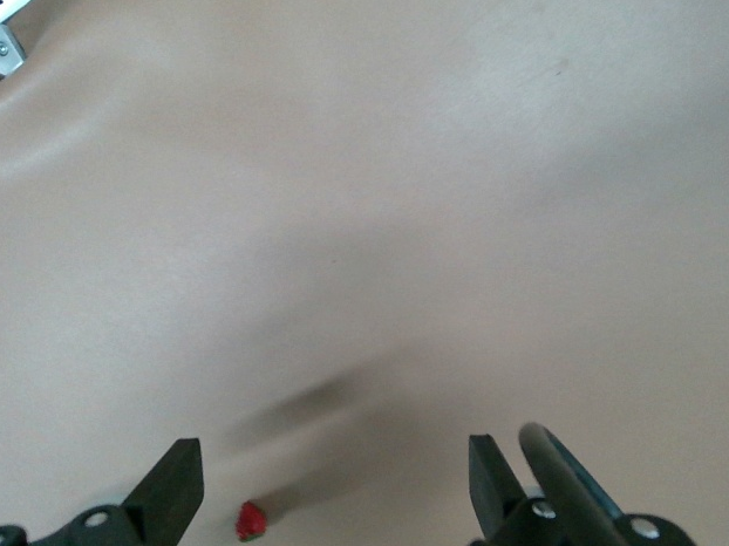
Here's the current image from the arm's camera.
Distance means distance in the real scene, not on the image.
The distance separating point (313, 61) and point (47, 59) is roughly 23.9 centimetres.
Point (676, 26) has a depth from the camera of 35.2 centimetres.
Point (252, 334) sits 44.7 centimetres from the camera.
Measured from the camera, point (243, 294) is 43.9 centimetres away.
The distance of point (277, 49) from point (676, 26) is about 32.1 centimetres.
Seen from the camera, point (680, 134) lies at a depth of 36.8 centimetres.
